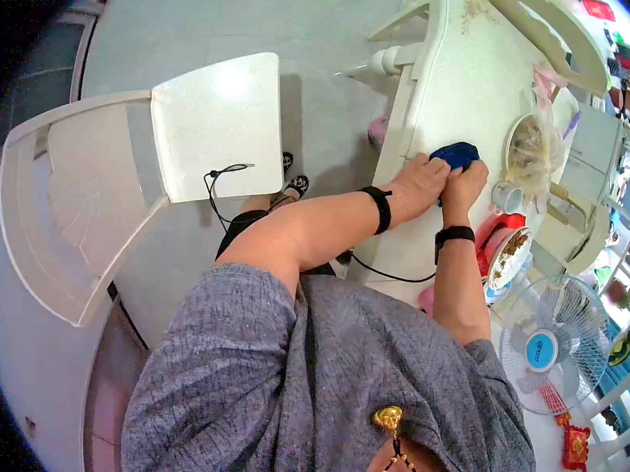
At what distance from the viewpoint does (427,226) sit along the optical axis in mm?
520

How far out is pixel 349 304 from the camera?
24.1 cm

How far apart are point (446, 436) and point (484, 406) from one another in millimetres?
64

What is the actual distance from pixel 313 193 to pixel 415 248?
2.349 ft

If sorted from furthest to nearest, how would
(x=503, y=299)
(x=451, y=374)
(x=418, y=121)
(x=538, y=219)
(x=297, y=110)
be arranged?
(x=297, y=110) > (x=503, y=299) > (x=538, y=219) > (x=418, y=121) > (x=451, y=374)

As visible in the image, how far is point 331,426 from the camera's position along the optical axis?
0.114m

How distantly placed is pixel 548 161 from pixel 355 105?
0.888 m

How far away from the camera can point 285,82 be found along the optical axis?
88.4cm

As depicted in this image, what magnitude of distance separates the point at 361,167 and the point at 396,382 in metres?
1.109

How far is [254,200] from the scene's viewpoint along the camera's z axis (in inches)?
37.47

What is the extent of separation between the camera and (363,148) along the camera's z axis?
3.703 ft

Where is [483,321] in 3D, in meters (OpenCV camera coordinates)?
(0.249, 0.125, 0.281)

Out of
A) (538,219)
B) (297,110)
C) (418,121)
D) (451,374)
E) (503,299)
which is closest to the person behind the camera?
(451,374)

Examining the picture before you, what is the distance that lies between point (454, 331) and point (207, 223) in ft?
4.175

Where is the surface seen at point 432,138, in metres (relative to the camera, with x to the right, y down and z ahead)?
(0.215, -0.190, 0.393)

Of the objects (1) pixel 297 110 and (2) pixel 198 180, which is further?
(1) pixel 297 110

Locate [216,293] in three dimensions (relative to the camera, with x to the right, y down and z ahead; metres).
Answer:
(-0.076, 0.042, 0.169)

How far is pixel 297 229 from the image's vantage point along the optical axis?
0.250m

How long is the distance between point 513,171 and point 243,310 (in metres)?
0.580

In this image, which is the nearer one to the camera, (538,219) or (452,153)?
(452,153)

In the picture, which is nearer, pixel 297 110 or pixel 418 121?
pixel 418 121

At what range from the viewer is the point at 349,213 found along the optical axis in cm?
29.9

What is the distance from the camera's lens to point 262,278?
7.51 inches
